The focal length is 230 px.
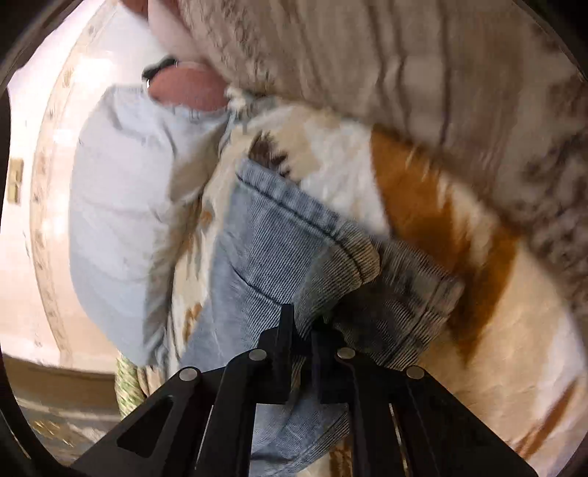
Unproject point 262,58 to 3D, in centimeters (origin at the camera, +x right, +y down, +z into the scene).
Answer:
(-3.5, -19.8, 16.7)

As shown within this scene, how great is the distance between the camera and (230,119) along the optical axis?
0.319 meters

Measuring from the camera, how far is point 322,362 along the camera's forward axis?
7.7 centimetres

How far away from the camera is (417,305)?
92 mm

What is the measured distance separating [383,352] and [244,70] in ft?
1.086

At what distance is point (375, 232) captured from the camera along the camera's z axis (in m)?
0.120

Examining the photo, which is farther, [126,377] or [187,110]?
[126,377]

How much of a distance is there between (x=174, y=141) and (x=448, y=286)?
1.353 ft

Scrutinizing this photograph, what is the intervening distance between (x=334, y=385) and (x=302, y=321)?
4.3cm

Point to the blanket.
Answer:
(496, 330)

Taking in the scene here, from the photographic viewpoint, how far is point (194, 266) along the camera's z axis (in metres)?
0.313

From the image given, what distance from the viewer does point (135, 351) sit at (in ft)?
1.473

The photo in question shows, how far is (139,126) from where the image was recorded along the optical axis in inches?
11.70

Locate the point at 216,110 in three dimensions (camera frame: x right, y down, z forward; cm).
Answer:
(-15.0, -26.3, 34.4)

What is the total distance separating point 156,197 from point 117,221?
0.375 ft

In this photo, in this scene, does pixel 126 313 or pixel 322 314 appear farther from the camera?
pixel 126 313

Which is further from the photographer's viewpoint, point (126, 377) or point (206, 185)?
point (126, 377)

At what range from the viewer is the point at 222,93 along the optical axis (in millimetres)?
355
